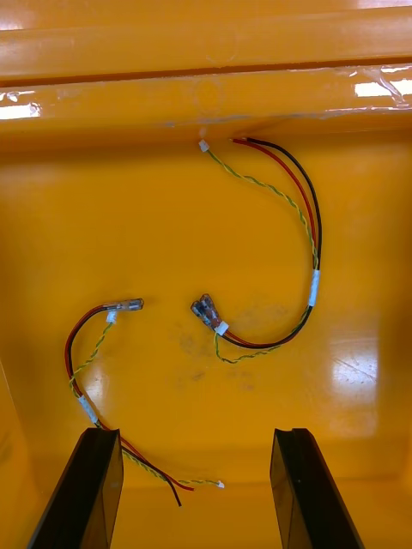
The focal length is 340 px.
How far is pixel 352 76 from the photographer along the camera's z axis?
120 millimetres

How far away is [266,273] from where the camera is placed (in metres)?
0.213

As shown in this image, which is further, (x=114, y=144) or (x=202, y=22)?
(x=114, y=144)

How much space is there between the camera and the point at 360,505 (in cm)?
26.1

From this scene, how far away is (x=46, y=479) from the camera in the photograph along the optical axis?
0.895ft

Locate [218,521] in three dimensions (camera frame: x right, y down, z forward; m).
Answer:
(0.015, 0.190, 0.258)

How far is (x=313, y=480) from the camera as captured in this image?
0.083 metres

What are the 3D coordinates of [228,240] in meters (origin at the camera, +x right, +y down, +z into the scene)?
(0.018, -0.020, 0.206)

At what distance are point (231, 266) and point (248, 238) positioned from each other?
2.0 centimetres

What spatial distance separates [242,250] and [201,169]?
0.054 m

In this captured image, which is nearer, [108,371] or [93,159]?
[93,159]

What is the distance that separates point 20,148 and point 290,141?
0.145m

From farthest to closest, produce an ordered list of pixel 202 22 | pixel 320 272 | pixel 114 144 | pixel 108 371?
pixel 108 371
pixel 320 272
pixel 114 144
pixel 202 22

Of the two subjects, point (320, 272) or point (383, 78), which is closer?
point (383, 78)

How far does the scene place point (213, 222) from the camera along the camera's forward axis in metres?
0.202

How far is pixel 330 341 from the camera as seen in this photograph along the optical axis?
0.232 m

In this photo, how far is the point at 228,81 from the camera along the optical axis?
0.394ft

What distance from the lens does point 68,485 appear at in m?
0.080

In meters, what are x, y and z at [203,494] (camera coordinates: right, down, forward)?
(0.004, 0.180, 0.274)

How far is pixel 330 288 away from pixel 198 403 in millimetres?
124

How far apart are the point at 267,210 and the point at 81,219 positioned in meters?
0.110

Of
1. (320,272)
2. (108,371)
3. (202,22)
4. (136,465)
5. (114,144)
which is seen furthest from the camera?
(136,465)

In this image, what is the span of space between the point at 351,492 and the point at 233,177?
0.265m
